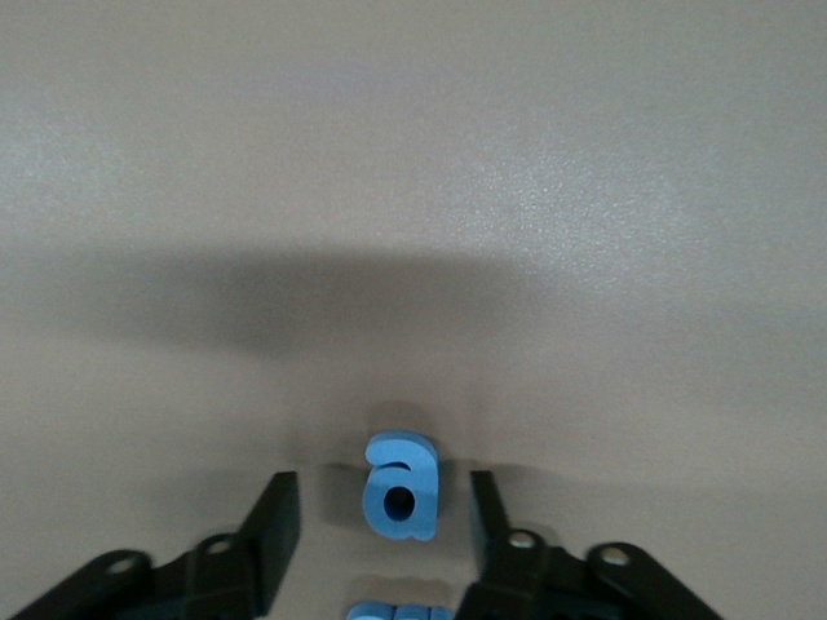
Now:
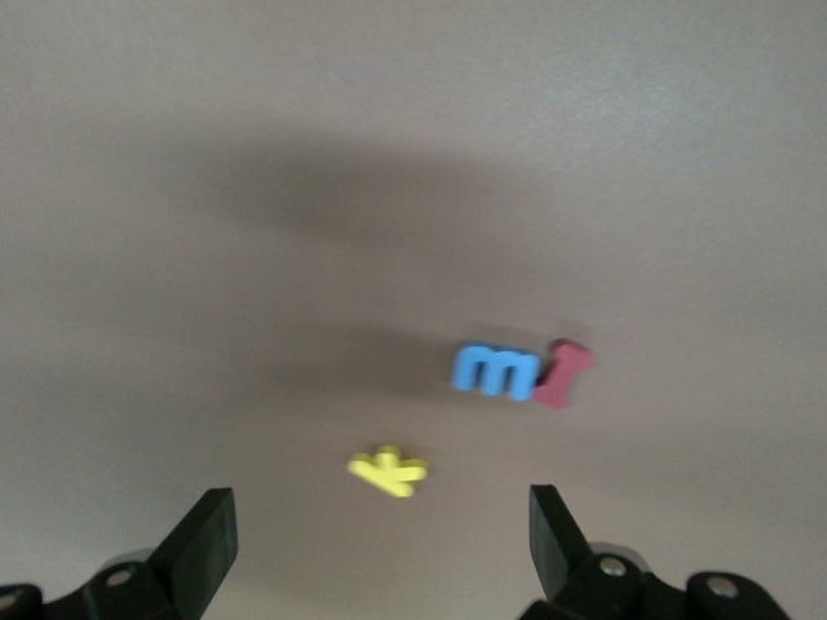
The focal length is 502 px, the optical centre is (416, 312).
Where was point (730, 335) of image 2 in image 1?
[706, 567]
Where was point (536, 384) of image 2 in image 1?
out of view
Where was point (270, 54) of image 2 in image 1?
[44, 257]
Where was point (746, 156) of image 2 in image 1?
[673, 333]
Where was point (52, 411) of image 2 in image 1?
out of view
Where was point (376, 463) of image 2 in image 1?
out of view
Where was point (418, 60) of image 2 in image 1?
[231, 249]
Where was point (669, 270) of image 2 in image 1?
[605, 487]
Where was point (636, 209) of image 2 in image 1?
[544, 412]
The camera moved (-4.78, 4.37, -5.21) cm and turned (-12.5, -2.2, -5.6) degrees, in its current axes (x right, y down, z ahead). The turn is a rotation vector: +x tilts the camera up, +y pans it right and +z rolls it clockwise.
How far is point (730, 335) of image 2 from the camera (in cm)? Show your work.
In image 1: (706, 567)
Lens distortion: small
Corrected for the turn = (706, 567) rotated by (12.5, 2.2, 5.6) degrees = (686, 470)
Disparity in y = 470 − 335 = 135 px
Pixels from centre = 470 − 312 = 158 px
Depth = (focal length × move down − pixels from centre × move ahead) ÷ disparity = (502 × 4.37 − 158 × (-5.21)) ÷ 135 = (2193.74 − (-823.18)) ÷ 135 = 3016.92 ÷ 135 = 22.3 cm
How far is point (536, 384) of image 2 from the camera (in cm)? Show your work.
In image 1: out of view, so can't triangulate
Depth ≈ 23.5 cm
